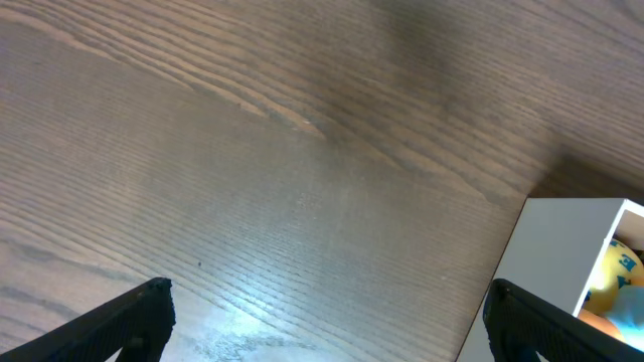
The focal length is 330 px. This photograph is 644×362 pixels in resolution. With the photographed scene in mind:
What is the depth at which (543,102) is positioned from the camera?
314 millimetres

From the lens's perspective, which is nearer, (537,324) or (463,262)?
(537,324)

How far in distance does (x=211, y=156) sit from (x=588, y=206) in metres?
0.307

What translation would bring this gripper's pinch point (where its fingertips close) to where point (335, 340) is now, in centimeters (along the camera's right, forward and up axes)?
(1.1, 20.3, -11.2)

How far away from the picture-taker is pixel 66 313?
0.971ft

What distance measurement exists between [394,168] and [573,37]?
0.722 feet

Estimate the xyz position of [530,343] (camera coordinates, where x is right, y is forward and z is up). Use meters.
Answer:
(0.048, 0.075, -0.038)

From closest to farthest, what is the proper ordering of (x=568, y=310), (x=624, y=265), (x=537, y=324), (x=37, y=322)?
1. (x=537, y=324)
2. (x=568, y=310)
3. (x=624, y=265)
4. (x=37, y=322)

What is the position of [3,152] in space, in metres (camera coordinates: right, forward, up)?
(-0.301, 0.303, 0.028)

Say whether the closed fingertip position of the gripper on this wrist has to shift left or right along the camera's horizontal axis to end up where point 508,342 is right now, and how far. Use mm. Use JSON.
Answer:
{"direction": "right", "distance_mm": 48}

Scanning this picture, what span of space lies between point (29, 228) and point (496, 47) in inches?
18.68

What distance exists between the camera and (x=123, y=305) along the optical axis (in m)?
0.075

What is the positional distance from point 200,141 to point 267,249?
11.9 centimetres

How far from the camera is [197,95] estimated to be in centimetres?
30.9

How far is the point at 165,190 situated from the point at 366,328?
0.226 m

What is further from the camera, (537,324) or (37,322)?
(37,322)

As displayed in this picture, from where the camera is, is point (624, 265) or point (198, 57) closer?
point (624, 265)

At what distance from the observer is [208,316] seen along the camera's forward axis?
0.298 meters

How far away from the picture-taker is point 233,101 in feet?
1.016

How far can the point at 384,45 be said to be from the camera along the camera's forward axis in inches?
12.40

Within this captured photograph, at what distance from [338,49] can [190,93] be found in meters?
0.147

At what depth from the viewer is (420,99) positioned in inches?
12.31

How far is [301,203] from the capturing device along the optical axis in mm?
305

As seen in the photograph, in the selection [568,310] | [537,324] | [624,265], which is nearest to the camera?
[537,324]

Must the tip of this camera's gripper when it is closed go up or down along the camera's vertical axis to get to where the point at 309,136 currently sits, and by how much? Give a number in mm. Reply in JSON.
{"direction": "up", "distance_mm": 77}

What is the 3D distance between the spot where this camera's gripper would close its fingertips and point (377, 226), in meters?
0.216

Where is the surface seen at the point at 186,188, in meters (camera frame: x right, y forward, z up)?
(-0.129, 0.304, -0.006)
